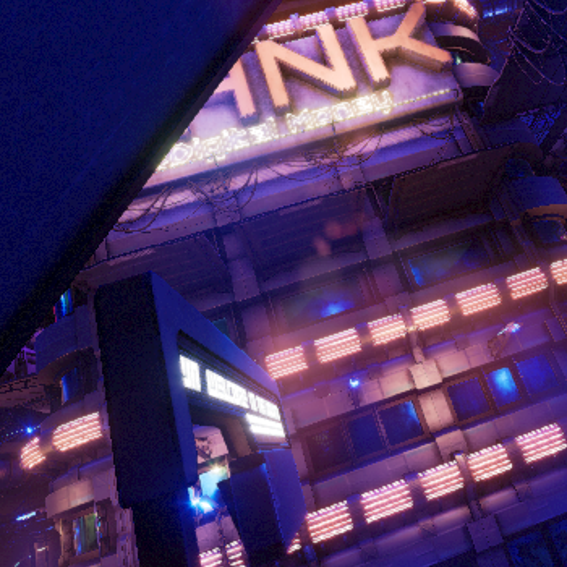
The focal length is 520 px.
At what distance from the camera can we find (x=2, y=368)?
14.0 ft

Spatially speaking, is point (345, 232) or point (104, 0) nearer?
point (104, 0)

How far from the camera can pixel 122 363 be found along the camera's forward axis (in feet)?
8.31

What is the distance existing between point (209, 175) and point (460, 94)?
1042 cm

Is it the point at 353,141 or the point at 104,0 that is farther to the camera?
the point at 353,141

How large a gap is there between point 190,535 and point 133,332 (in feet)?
2.91

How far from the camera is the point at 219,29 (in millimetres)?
4519

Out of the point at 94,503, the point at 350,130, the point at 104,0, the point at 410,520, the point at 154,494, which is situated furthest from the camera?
the point at 350,130

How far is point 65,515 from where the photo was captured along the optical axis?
63.0 ft

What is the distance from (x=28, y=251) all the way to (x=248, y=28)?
283 centimetres

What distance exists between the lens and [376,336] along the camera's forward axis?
17304 mm

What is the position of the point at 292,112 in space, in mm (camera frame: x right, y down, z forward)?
(381, -6771, 19659)

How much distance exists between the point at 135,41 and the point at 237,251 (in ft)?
53.5

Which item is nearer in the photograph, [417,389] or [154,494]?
[154,494]

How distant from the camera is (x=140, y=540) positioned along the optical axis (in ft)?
7.71

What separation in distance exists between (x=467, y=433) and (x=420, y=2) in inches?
661

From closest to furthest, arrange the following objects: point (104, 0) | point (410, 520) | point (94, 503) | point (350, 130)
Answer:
point (104, 0), point (410, 520), point (94, 503), point (350, 130)

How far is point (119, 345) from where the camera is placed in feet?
8.39

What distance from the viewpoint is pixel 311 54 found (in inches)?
804

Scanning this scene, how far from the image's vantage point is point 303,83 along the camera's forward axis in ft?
65.8

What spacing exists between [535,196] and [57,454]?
18727 mm

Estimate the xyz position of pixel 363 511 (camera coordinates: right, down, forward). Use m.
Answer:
(2.41, 6.37, 15.94)

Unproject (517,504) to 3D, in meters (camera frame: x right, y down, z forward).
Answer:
(7.19, 6.58, 16.29)
